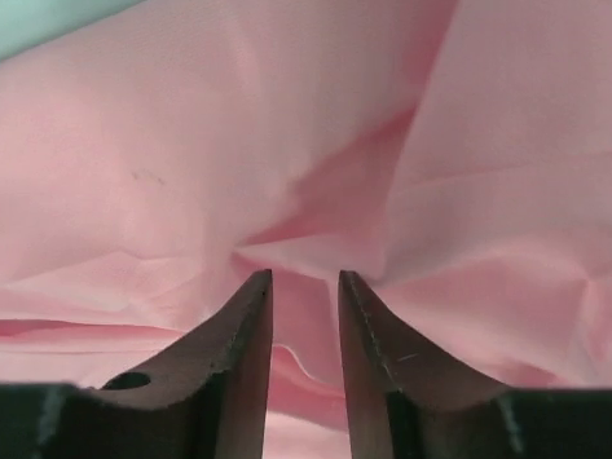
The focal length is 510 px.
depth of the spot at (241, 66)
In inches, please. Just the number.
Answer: 6.6
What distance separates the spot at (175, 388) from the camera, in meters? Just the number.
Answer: 0.070
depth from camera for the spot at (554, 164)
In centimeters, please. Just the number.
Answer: 15.7
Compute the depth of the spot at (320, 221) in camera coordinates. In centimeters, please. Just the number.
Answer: 18.5
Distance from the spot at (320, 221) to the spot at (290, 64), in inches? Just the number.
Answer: 2.2
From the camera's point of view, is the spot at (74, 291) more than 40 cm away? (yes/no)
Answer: No
